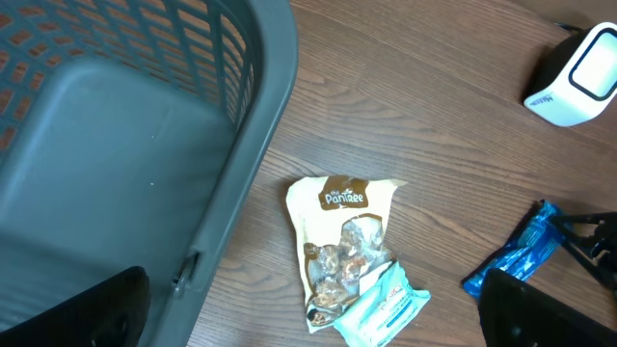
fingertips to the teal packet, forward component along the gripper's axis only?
Approximately 22.3 centimeters.

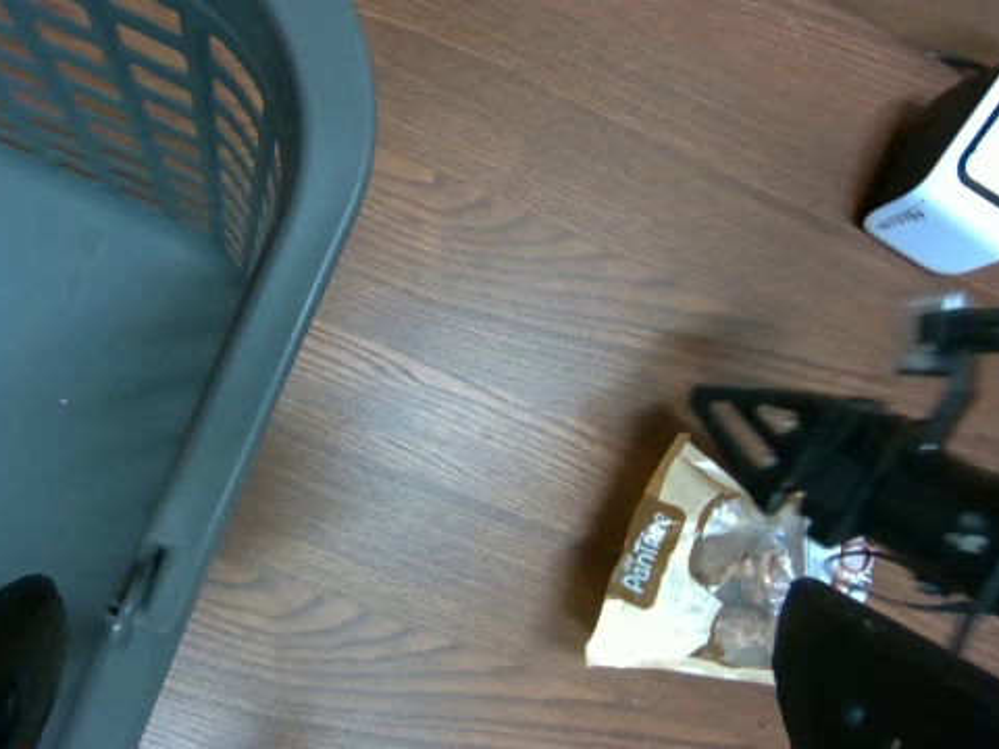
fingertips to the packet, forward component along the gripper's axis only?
Approximately 26.5 centimeters.

